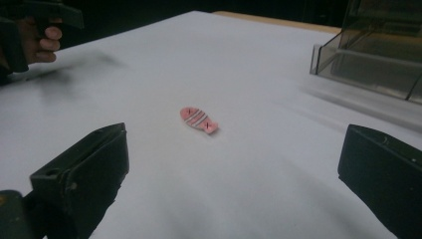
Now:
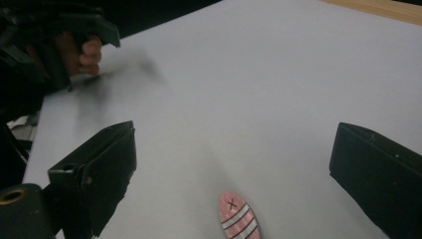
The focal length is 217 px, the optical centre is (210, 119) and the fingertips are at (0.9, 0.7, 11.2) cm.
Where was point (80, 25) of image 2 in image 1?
[43, 9]
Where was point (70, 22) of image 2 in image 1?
[33, 6]
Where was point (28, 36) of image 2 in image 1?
out of view
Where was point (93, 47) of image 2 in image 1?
[54, 32]
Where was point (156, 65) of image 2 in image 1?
[115, 58]
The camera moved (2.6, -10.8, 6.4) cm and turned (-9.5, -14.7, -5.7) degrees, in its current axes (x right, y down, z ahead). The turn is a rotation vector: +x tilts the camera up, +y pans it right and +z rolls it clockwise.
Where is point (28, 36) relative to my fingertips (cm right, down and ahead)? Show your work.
Same point in image 1: out of view, so can't triangulate
Depth ≈ 24.1 cm
Right of the camera ≈ -20.4 cm
Down from the camera ≈ -9.3 cm
Offset = (right, down, depth) - fingertips = (-20.4, -9.3, 24.1) - (0.9, 0.7, 11.2) = (-21.3, -10.0, 12.9) cm
Between the fingers? no
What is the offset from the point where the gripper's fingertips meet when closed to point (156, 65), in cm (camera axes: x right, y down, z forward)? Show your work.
Same point in image 1: (115, 58)
Lens distortion: small
With the camera's turn undone = (115, 58) rotated by (9.5, 14.7, 5.7) degrees = (180, 16)
Shift in y = 16 - 65 = -49 px
Pixels from centre = 16 - 119 = -103 px
Depth = (focal length * move down - pixels from centre * move ahead) / shift = (217 * (-10.8) - (-103) * 6.4) / (-49) = (-2343.6 - (-659.2)) / (-49) = -1684.4 / (-49) = 34.4 cm
Right of the camera = (x - centre x) * depth / focal length = (156 - 210) * 34.4 / 217 = -8.6 cm
Down from the camera = (y - centre y) * depth / focal length = (65 - 119) * 34.4 / 217 = -8.6 cm
Offset = (right, down, depth) - fingertips = (-8.6, -8.6, 34.4) - (0.9, 0.7, 11.2) = (-9.5, -9.3, 23.2) cm
Between the fingers? no
